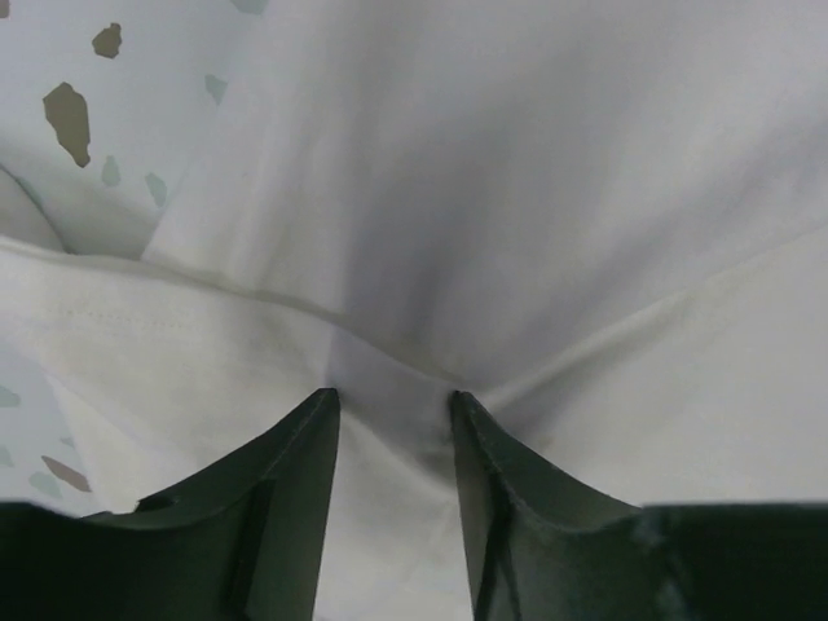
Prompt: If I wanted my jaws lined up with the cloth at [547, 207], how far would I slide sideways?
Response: right: 1.5 in

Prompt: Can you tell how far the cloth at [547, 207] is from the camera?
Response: 4.5 in

